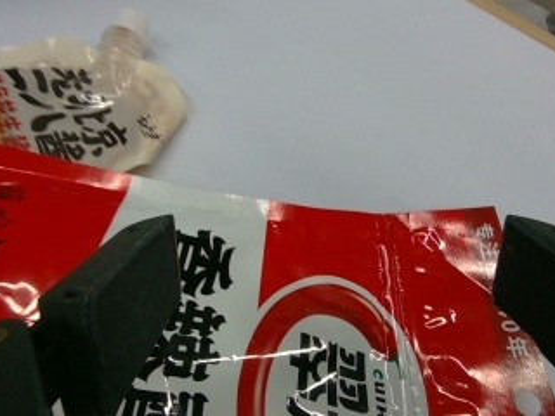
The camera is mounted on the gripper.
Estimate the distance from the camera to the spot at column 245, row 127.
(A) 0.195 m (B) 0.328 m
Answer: A
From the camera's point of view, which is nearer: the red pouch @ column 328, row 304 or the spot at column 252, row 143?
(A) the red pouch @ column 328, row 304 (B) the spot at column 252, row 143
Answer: A
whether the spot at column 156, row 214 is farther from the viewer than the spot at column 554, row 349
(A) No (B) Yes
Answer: B
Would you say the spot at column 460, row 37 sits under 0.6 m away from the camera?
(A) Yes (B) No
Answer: A
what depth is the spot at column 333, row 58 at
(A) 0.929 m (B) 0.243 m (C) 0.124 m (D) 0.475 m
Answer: B
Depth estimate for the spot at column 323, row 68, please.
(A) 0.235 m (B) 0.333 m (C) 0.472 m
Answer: A
